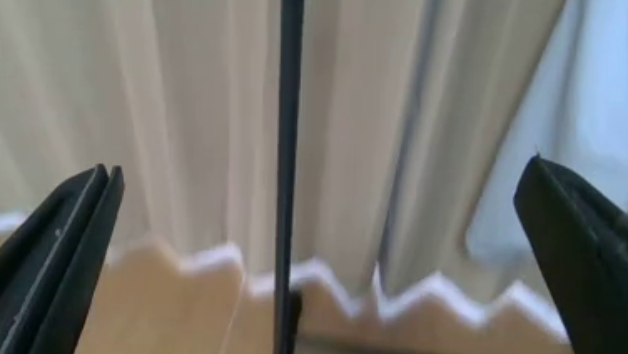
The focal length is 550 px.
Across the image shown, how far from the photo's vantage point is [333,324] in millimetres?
1147

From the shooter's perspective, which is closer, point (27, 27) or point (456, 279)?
point (27, 27)

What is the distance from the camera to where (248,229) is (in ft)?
3.68

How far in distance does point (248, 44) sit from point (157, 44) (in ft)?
0.47

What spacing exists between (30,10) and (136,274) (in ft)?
1.96

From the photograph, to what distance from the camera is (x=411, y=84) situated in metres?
0.83

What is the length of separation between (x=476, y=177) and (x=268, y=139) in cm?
36.8

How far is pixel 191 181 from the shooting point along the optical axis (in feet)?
3.47

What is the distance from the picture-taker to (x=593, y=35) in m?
0.67

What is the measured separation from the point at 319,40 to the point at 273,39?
0.08m

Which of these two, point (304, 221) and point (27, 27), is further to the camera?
point (304, 221)

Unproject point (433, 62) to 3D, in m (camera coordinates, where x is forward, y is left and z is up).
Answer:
(0.802, -0.168, 0.163)

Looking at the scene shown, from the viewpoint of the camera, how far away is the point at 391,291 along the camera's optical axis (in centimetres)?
116.4

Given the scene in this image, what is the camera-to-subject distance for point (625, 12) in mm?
648

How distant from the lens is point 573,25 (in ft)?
2.37

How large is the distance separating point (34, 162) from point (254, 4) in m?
0.61

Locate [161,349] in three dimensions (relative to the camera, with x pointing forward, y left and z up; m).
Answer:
(1.058, 0.310, -0.349)

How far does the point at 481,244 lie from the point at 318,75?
408mm

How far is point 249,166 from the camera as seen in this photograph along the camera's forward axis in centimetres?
100.6

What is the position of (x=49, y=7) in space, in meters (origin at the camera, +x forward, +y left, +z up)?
(0.835, 0.416, 0.266)
